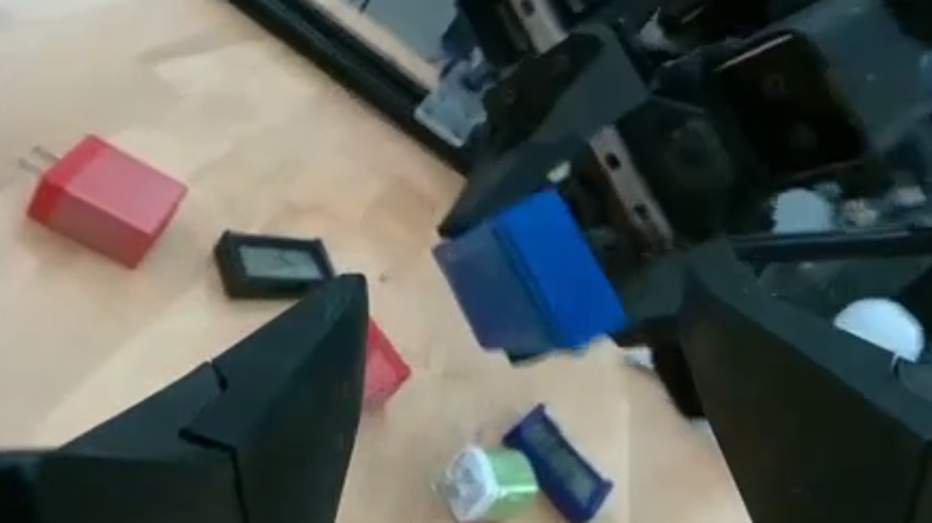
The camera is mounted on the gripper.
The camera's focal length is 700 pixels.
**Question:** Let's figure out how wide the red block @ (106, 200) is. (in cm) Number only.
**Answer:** 5.6

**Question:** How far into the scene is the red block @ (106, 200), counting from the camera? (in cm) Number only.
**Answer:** 32.3

